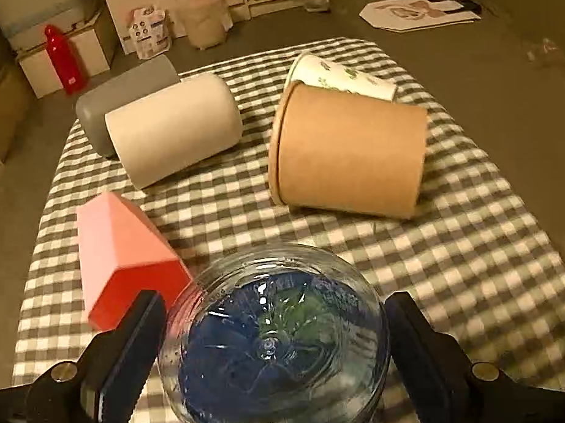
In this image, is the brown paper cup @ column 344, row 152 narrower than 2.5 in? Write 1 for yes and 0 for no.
0
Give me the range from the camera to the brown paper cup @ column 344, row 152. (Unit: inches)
It's about 8.1 in away.
